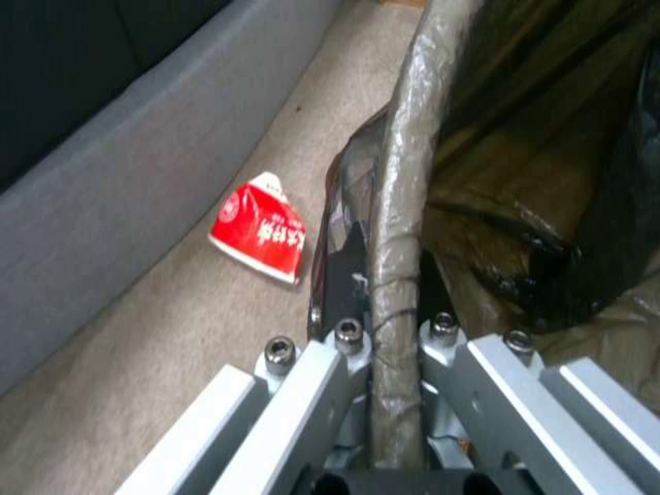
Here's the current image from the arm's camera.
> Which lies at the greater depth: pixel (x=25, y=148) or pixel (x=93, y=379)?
Pixel (x=93, y=379)
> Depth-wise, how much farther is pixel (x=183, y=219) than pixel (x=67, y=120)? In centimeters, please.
17.1 cm
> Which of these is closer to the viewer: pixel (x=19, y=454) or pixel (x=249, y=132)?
Pixel (x=19, y=454)
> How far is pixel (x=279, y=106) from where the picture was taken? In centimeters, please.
69.7 cm
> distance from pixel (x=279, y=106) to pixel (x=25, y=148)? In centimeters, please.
44.0 cm
